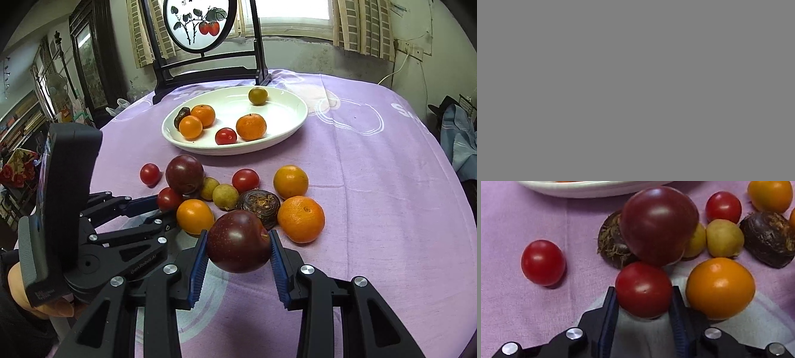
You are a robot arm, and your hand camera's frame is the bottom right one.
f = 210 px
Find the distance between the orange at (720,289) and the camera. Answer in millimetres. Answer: 99 mm.
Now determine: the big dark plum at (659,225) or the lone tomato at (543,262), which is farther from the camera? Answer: The lone tomato.
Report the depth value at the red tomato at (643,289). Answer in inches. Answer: 4.2 in.
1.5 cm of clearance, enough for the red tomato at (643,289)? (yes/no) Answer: No.
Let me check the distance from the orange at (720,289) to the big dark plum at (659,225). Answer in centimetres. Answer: 4.3 cm.
